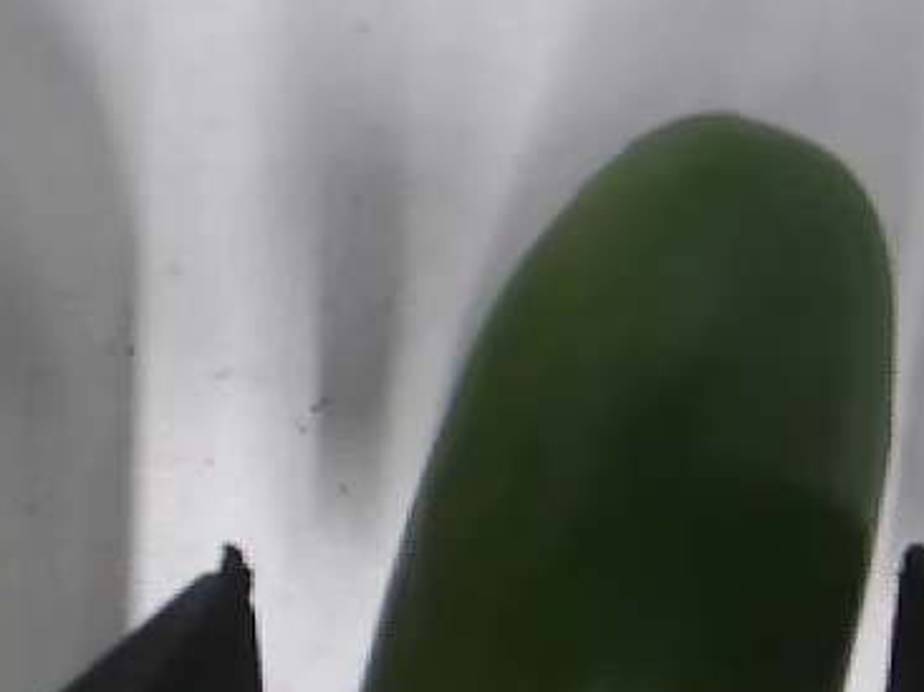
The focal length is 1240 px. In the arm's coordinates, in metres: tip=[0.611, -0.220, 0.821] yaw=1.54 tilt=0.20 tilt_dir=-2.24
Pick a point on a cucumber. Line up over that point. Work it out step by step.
Cucumber: pixel (617, 640)
Going straight down, the gripper lands at: (572, 650)
Error right in the image ≈ 0.005 m
Error up in the image ≈ 0.004 m
Image right, in the arm's axes = (cos(yaw), sin(yaw)) = (cos(1.54), sin(1.54)) = (0.031, 1.000)
Image up, in the arm's axes = (-sin(yaw), cos(yaw)) = (-1.000, 0.031)
Move = error right * image right + error up * image up = 0.005 * (0.031, 1.000) + 0.004 * (-1.000, 0.031) = (-0.004, 0.005) m
Target = tip + move = (0.611, -0.220) + (-0.004, 0.005) = (0.607, -0.215) m
Distance to move = sqrt((-0.004)^2 + 0.005^2) = 0.006 m
Lined up before the move (within 0.02 m)? 0.006 < 0.02, so yes
